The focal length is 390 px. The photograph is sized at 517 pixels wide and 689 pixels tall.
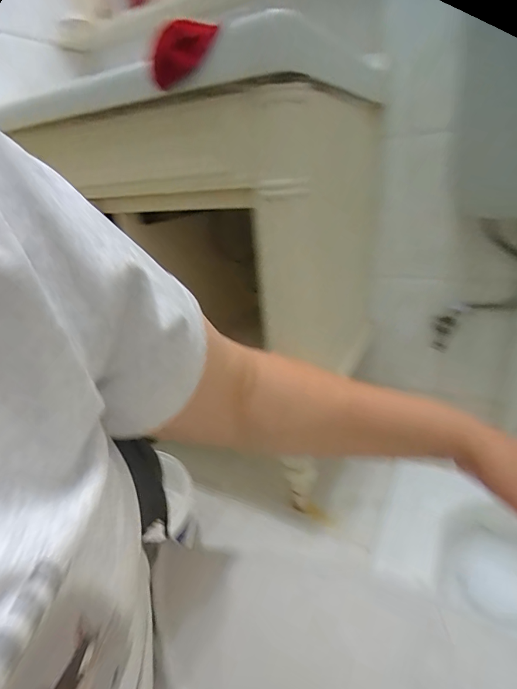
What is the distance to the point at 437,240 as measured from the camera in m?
0.73

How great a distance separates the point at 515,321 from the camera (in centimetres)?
79.4

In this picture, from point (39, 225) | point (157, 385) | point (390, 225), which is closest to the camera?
point (39, 225)

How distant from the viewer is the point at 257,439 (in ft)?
1.06

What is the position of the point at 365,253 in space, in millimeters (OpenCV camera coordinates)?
(227, -192, 821)

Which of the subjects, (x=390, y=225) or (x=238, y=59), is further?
(x=238, y=59)

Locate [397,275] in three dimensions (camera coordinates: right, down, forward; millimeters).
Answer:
(300, -150, 836)

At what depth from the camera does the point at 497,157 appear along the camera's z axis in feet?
1.59

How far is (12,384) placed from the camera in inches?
5.06

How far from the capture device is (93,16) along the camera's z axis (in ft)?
2.84

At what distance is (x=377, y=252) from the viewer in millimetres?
803

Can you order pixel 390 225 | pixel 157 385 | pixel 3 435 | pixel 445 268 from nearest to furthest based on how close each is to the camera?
pixel 3 435 < pixel 157 385 < pixel 390 225 < pixel 445 268

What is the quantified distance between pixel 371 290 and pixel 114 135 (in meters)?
0.60

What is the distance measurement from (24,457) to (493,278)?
85.5cm

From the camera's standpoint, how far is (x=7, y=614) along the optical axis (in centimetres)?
10.1

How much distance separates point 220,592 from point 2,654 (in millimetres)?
182

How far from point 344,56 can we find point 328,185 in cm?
19.0

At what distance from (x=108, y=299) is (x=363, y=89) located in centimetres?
62.1

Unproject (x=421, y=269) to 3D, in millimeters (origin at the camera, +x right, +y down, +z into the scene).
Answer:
(343, -158, 814)

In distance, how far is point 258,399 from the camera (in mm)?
308

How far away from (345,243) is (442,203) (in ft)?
0.73

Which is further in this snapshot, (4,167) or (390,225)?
(390,225)

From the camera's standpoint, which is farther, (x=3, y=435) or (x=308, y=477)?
(x=308, y=477)
